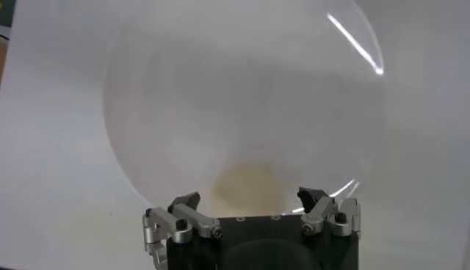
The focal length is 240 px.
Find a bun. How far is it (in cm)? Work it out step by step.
Location: (250, 185)
Edge pixels: (211, 191), (282, 188)
Apparent size = √((282 - 211)² + (191 - 188)²) = 71 px
Physical size ≈ 8.5 cm
Depth = focal length × physical size / apparent size = 240 × 8.5 / 71 = 28.7 cm
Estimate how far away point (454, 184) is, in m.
0.32
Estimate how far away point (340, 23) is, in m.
0.28
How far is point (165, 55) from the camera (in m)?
0.27
